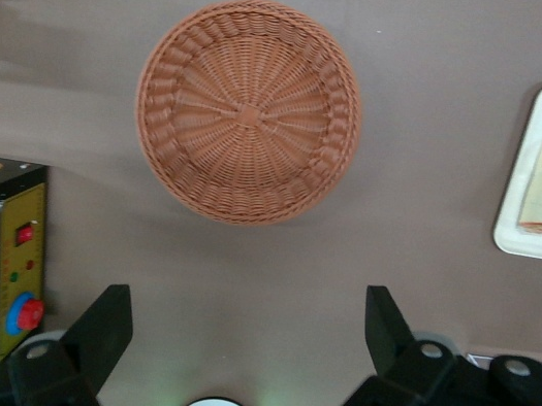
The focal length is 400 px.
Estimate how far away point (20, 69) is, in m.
0.559
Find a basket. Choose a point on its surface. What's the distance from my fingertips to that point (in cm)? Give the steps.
Where the fingertips would meet: at (251, 292), depth ≈ 16.3 cm
Basket: at (250, 107), depth ≈ 56.2 cm
Ahead = object depth − fingertip depth = 56.2 − 16.3 = 39.9 cm
Right of the fingertips ≈ -3.2 cm
Down from the fingertips ≈ -13.1 cm
Distance = √(ahead² + right² + down²) = √(39.9² + (-3.2)² + (-13.1)²) = 42.1 cm
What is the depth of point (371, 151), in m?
0.588
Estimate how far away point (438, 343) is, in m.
0.108
